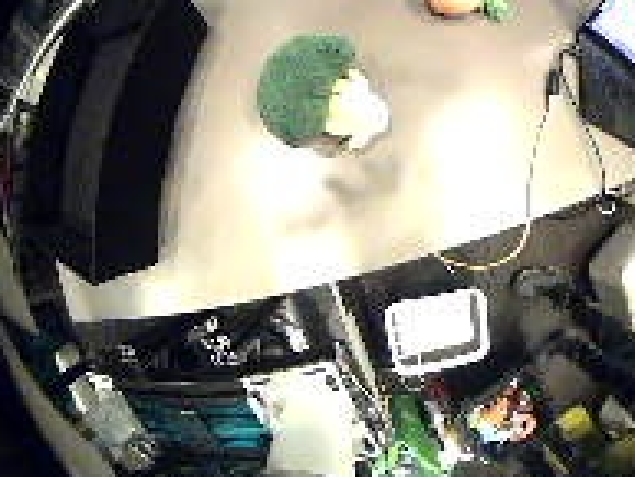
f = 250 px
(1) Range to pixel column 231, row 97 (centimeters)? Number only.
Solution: 35.1
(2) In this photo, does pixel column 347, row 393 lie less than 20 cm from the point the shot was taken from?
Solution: No.
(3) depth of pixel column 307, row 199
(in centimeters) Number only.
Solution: 34.8
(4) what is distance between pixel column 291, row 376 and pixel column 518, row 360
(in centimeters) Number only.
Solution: 127.9
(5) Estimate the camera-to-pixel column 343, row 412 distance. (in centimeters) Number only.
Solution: 30.6
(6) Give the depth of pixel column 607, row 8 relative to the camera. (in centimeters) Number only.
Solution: 10.5
